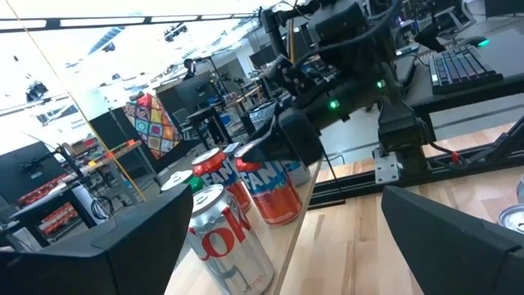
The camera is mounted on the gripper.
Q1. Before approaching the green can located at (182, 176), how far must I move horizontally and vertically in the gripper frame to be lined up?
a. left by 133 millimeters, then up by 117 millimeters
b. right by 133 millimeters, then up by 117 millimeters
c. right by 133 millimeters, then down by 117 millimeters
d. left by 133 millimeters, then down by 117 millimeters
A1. d

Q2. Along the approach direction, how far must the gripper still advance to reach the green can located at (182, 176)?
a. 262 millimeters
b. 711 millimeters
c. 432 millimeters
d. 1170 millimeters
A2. a

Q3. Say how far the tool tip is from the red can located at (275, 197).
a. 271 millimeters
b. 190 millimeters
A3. a

